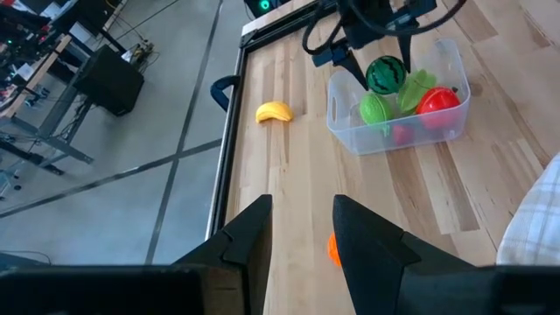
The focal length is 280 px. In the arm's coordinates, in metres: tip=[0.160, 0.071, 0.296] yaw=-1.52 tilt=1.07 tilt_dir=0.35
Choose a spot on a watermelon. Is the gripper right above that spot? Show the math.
Watermelon: pixel (385, 73)
Where the gripper would land: below the image
Error right in the image ≈ 0.048 m
Error up in the image ≈ 0.314 m
Image right, in the arm's axes = (cos(yaw), sin(yaw)) = (cos(-1.52), sin(-1.52)) = (0.051, -0.999)
Image up, in the arm's axes = (-sin(yaw), cos(yaw)) = (0.999, 0.051)
Move = error right × image right + error up × image up = 0.048 × (0.051, -0.999) + 0.314 × (0.999, 0.051) = (0.316, -0.032) m
Target = tip + move = (0.160, 0.071) + (0.316, -0.032) = (0.476, 0.039) m
Distance to move = √(0.316² + (-0.032)²) = 0.318 m
Lined up (within 0.02 m)? 0.318 ≥ 0.02, so no
